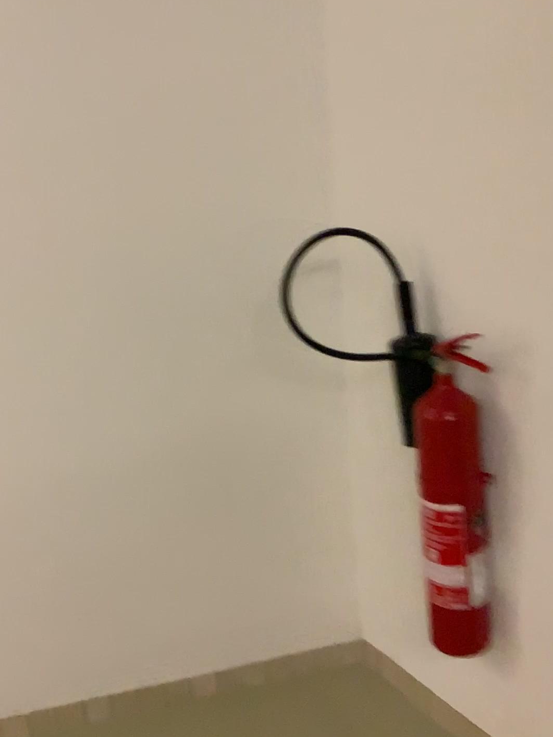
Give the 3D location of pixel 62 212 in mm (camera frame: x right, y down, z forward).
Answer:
(-514, -374, 1998)

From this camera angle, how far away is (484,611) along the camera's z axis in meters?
1.86

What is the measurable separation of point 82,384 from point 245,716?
1.01 metres

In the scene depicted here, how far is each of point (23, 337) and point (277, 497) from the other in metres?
0.81

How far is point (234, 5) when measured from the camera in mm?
2013

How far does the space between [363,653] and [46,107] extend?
5.67 feet

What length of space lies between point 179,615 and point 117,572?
0.22 m

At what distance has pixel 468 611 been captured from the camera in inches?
71.5

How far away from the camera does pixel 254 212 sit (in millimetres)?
2129

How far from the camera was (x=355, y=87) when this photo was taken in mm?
2022

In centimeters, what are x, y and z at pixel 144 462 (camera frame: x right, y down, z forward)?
(-35, 25, 218)

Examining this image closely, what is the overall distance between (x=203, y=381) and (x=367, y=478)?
0.51 metres

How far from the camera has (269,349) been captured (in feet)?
7.29

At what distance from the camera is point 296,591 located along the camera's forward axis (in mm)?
2385

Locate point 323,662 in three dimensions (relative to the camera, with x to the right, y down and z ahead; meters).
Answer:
(0.14, 0.87, 2.46)

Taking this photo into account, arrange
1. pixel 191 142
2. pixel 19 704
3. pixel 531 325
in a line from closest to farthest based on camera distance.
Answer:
pixel 531 325 → pixel 191 142 → pixel 19 704

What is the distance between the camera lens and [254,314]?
2.19 m

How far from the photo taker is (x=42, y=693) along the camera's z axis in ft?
7.28

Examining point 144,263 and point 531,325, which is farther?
point 144,263

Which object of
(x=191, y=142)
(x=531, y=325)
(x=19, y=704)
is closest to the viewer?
(x=531, y=325)

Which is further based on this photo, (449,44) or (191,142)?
(191,142)

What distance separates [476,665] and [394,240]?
104 cm
